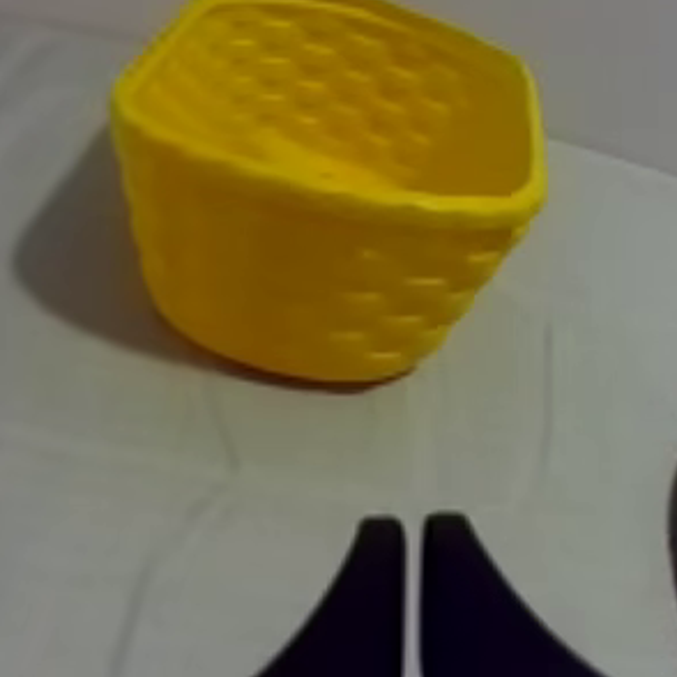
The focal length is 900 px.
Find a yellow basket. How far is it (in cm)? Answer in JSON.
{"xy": [328, 123], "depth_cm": 54.3}
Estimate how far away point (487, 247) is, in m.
0.370
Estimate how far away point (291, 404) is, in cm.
40.6
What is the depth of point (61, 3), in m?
0.632
